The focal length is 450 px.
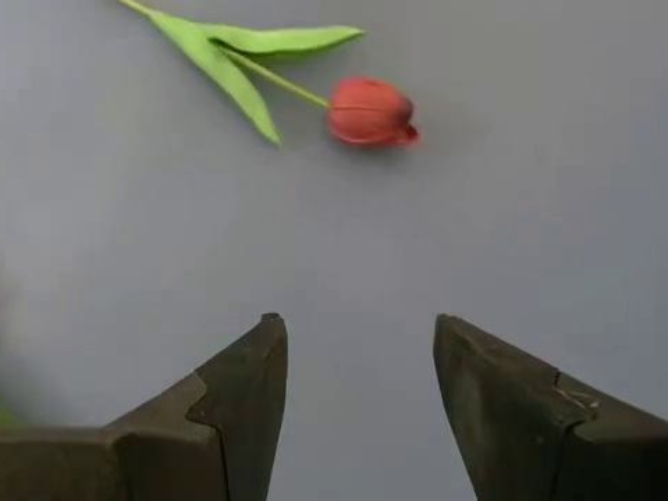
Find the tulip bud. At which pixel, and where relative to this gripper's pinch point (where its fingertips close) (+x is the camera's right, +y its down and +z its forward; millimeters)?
(369,112), offset (10, -87, 110)

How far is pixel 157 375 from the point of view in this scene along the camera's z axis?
237mm

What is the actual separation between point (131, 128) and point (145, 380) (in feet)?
0.46

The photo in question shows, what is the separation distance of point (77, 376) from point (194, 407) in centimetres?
21.6

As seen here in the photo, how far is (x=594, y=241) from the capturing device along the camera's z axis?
0.24 meters

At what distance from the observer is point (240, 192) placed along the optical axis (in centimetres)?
24.5

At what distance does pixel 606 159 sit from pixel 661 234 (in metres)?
0.05

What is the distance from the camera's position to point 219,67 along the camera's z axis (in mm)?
242

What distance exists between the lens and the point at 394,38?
25.4cm

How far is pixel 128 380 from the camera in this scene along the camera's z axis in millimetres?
236

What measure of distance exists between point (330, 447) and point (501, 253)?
13.7 cm

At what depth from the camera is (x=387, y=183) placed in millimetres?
246

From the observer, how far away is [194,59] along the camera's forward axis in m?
0.25

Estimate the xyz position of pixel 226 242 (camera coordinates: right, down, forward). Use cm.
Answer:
(-5.8, -0.4, 24.3)

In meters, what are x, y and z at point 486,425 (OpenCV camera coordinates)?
(0.027, 0.031, 0.080)
